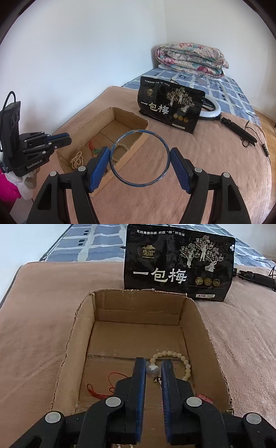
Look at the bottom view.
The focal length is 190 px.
Between the point at 128,253 and the cardboard box at pixel 79,317, how far is it (centimetres)? Return JSON.
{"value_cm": 17.5}
Between the small pearl bead at pixel 152,370 and the point at 103,390, how far is it (centimetres)? Return JSON.
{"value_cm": 7.2}
Between the point at 196,375 and the point at 260,389, how far is it (centimetres)? Return JSON.
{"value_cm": 11.2}
Between the point at 152,417 and the point at 131,417, how far is it (centimetres)? Return JSON.
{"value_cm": 16.0}
